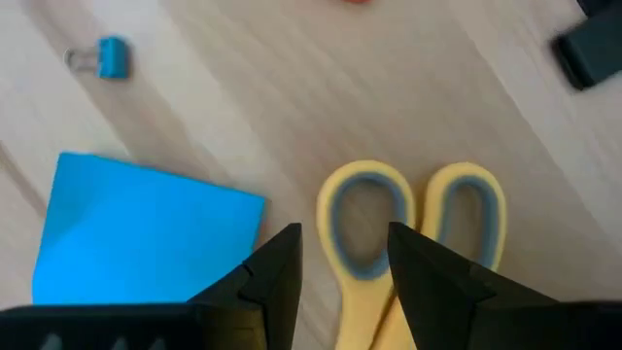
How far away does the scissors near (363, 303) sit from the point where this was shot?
0.116 m
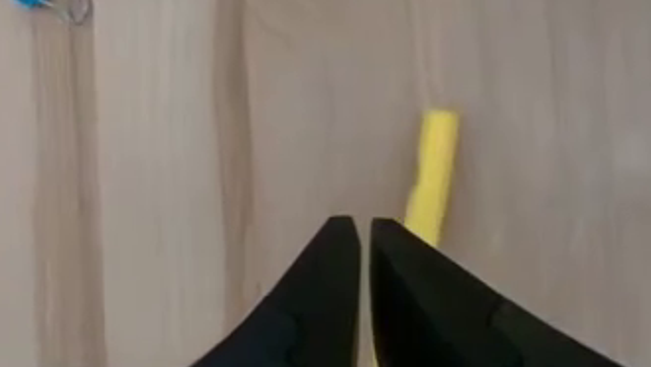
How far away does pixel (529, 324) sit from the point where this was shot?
0.070 m
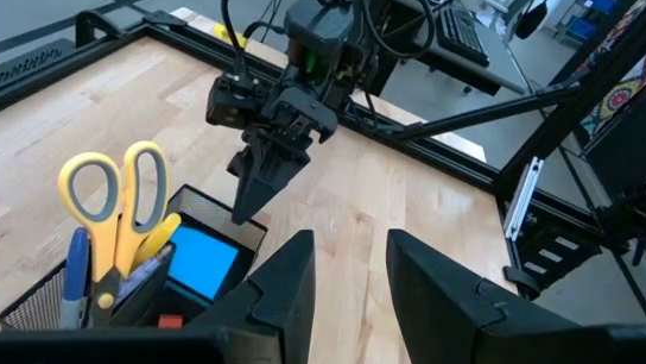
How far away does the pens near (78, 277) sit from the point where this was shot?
0.250 m
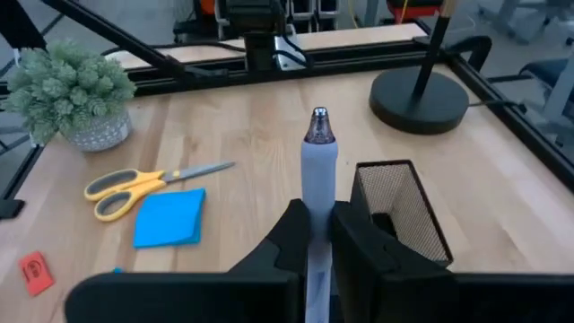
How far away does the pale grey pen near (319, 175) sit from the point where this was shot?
0.095 m
